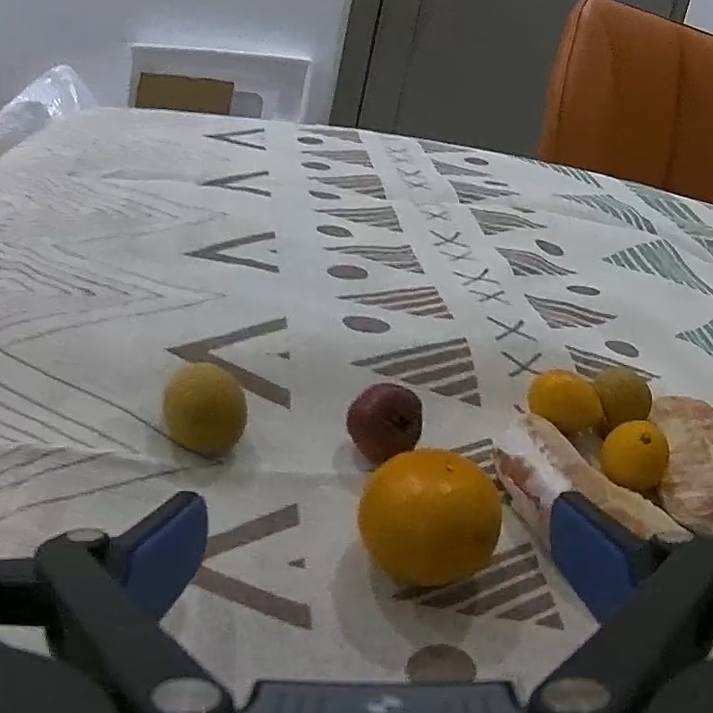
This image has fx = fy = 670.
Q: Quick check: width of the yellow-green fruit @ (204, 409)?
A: 2.7 cm or so.
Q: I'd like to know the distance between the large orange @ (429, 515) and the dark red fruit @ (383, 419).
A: Approximately 5.0 cm.
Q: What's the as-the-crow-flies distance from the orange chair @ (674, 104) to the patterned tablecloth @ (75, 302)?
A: It's about 79.2 cm.
